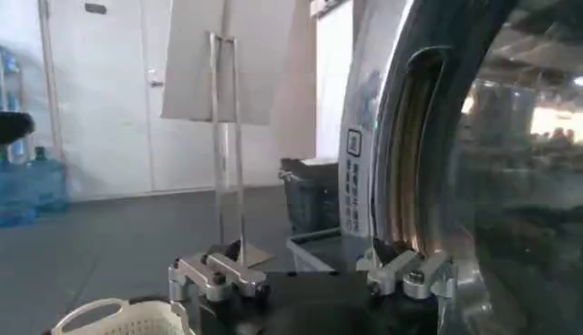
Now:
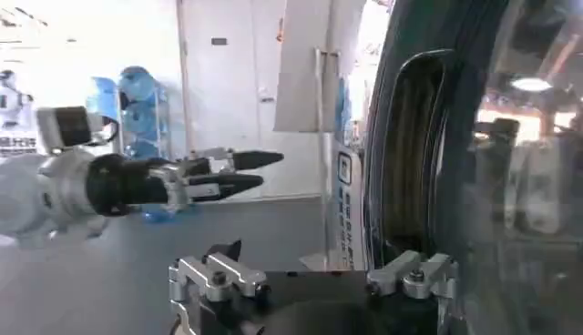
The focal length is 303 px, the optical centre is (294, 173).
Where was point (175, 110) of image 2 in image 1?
[33, 86]
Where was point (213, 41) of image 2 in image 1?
[87, 7]
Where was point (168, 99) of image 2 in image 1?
[21, 71]
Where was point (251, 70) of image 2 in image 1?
[138, 49]
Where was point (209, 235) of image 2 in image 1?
[82, 237]
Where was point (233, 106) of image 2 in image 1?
[115, 87]
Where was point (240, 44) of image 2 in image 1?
[124, 15]
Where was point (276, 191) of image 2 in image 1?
[168, 185]
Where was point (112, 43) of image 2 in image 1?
out of view
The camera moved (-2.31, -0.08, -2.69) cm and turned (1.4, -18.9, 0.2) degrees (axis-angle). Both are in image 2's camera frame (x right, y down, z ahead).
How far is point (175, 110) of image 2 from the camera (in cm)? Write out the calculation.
In image 1: (33, 86)
Lens distortion: small
Corrected for the turn = (33, 86) rotated by (-1.4, 18.9, -0.2) degrees = (173, 110)
Disparity in x = 173 − 175 = -2 px, too small to triangulate
Depth ≈ 319.2 cm
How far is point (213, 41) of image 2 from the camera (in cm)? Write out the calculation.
In image 1: (87, 7)
Lens distortion: small
Corrected for the turn = (87, 7) rotated by (-1.4, 18.9, -0.2) degrees = (211, 40)
Disparity in x = 211 − 213 = -2 px, too small to triangulate
Depth ≈ 314.4 cm
